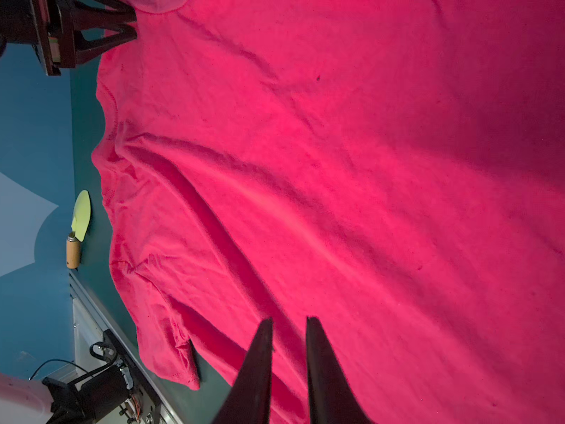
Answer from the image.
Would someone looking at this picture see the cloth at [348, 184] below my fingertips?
No.
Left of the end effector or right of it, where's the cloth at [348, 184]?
Right for the cloth at [348, 184].
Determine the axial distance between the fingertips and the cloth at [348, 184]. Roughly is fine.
Estimated 4 in.
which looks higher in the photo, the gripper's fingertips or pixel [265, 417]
In the photo, the gripper's fingertips appear higher than pixel [265, 417].
